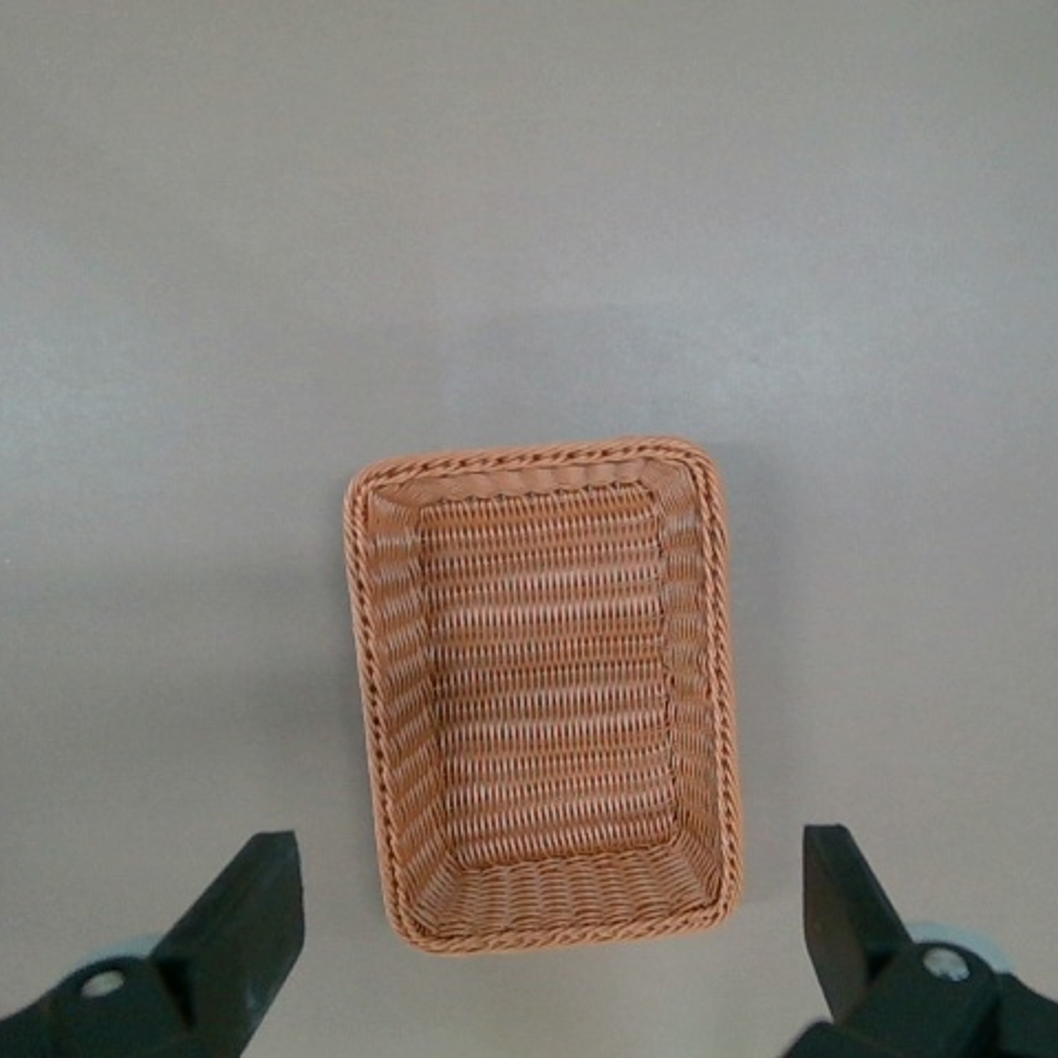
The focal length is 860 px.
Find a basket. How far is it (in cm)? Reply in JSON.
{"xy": [538, 589], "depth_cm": 61.4}
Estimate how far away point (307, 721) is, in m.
0.624
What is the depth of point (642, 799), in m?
0.633
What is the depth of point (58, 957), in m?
0.636
